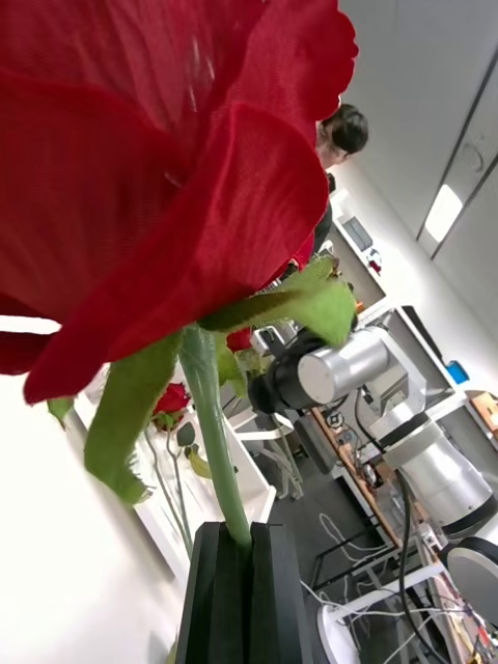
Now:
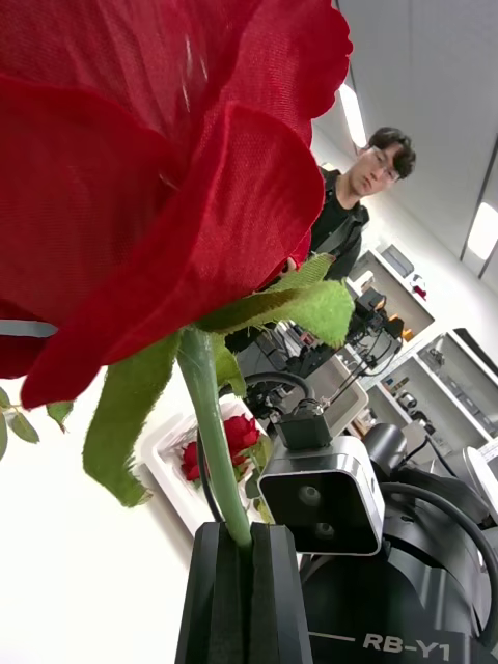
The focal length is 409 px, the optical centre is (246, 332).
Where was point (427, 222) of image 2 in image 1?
[391, 198]
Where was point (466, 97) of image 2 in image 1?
[443, 72]
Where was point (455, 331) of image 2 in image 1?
[403, 308]
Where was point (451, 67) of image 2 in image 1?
[433, 39]
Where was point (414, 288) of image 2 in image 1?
[370, 263]
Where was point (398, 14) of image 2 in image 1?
out of view
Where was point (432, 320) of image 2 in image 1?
[383, 295]
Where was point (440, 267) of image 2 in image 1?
[397, 244]
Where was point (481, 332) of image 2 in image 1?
[427, 311]
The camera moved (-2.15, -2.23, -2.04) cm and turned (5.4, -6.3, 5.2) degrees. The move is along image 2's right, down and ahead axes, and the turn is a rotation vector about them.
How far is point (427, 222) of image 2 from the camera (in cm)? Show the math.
In image 1: (391, 198)
Lens distortion: small
With the camera's turn undone = (391, 198) rotated by (-5.4, 6.3, -5.2) degrees = (427, 220)
Disparity in y = 220 − 222 = -2 px, too small to triangulate
Depth by eye ≈ 527.1 cm
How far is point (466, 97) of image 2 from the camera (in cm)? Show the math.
In image 1: (443, 72)
Lens distortion: small
With the camera's turn undone = (443, 72) rotated by (-5.4, 6.3, -5.2) degrees = (465, 92)
Disparity in y = 92 − 97 = -5 px, too small to triangulate
Depth by eye ≈ 315.0 cm
